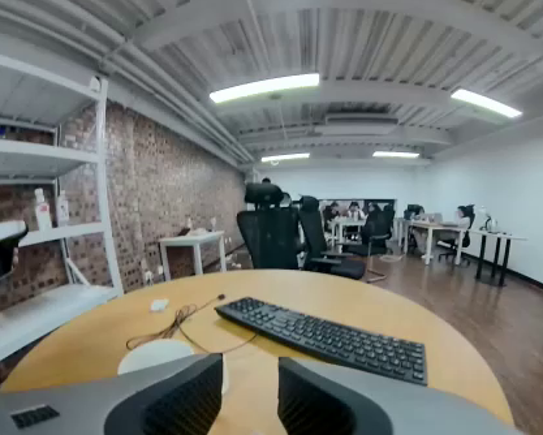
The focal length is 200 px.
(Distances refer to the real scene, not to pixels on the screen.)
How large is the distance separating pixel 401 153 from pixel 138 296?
561.0 centimetres

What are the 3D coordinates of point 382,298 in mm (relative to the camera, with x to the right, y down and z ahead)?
(304, 206, 465)

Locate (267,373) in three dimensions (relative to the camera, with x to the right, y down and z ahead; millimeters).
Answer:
(-3, 233, 239)

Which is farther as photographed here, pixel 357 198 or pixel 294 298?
pixel 357 198

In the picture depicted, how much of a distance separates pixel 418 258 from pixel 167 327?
14.475 feet

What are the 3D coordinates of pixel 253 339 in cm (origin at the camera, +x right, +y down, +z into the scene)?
(-3.3, 23.1, 32.8)

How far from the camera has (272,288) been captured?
1.935 ft

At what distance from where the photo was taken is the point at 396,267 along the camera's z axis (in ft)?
9.523

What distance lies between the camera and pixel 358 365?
217 mm

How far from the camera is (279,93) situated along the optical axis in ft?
8.591

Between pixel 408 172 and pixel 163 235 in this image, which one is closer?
pixel 163 235

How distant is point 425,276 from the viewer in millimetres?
2429

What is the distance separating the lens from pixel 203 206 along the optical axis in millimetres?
3310

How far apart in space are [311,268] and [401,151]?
4.585m

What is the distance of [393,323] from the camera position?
347mm

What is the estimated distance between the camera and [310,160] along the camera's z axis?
4920 mm

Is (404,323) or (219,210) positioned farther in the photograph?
(219,210)

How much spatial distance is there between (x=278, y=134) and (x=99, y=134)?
12.133 ft

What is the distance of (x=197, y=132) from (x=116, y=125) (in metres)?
1.627

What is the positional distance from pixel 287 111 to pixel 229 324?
370.9 centimetres

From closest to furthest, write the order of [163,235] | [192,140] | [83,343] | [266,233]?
[83,343] < [266,233] < [163,235] < [192,140]

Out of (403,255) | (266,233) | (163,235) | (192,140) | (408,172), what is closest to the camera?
(266,233)

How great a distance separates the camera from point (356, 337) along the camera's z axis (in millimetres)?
285
